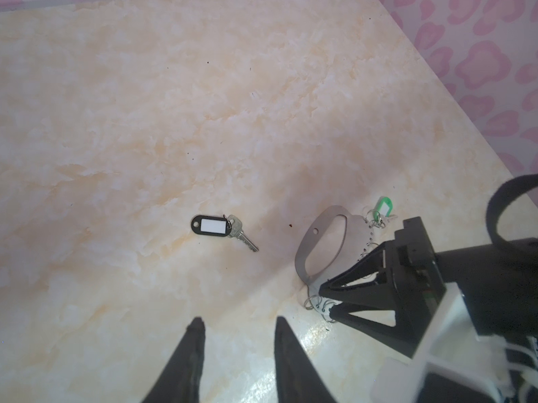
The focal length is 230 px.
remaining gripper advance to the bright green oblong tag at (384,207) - 25.3cm.
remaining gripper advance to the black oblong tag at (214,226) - 17.2cm.
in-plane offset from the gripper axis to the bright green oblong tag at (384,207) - Right by 23.7cm, down by 8.4cm.
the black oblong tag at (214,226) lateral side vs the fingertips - Left.
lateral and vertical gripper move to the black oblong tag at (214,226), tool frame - Left by 2.5cm, down by 6.2cm.
